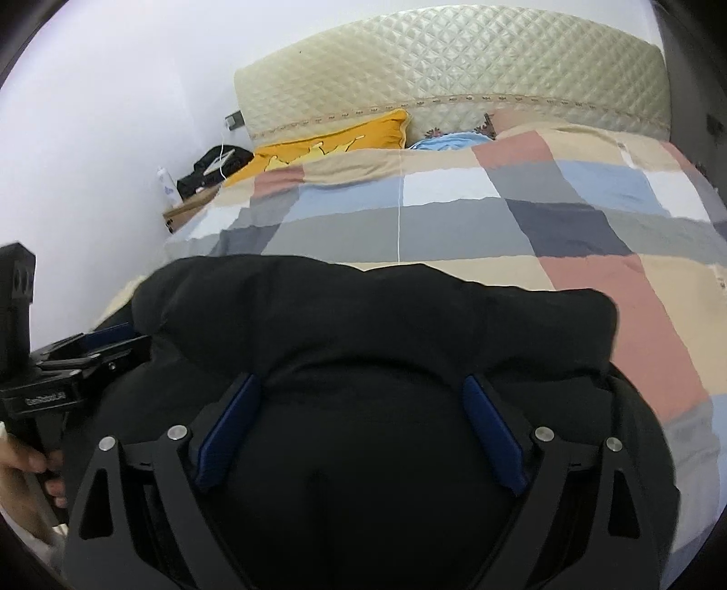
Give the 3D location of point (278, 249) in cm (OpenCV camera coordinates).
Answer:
(-15.1, -9.2, 49.6)

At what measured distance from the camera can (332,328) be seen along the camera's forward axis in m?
0.124

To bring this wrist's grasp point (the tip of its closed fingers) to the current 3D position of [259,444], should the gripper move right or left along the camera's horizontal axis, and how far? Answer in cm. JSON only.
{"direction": "left", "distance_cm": 3.8}

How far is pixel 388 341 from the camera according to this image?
4.80 inches

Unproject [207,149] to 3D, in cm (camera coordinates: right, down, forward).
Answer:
(-87.9, -86.4, 126.2)

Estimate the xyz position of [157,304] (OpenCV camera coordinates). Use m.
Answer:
(-0.139, 0.004, 0.156)

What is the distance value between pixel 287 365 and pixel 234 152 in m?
1.428

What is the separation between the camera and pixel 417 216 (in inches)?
17.77

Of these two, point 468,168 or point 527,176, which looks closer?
point 527,176

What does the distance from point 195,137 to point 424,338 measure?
1.722 metres

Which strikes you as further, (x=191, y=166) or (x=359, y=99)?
(x=191, y=166)

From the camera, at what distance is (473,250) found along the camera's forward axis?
35.6 centimetres

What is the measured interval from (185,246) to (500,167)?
0.818 m

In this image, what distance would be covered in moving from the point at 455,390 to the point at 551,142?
664 millimetres

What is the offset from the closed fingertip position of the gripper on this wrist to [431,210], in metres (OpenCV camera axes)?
(0.119, -0.188, 0.322)

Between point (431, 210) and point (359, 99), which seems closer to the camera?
point (431, 210)

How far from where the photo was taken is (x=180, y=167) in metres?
1.159

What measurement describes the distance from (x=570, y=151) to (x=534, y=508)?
27.70 inches

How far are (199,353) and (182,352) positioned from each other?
0.015 meters

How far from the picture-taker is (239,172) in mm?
865

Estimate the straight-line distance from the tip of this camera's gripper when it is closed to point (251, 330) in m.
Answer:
0.060

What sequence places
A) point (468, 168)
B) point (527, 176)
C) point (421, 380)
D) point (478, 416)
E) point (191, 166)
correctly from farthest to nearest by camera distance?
point (191, 166)
point (468, 168)
point (527, 176)
point (421, 380)
point (478, 416)

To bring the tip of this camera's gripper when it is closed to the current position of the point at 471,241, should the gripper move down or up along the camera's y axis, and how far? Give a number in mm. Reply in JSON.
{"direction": "up", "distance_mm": 118}

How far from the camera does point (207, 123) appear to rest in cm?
113.9

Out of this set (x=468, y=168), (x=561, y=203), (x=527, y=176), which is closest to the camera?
(x=561, y=203)

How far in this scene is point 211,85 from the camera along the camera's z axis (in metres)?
0.955

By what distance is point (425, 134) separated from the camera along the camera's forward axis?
823mm
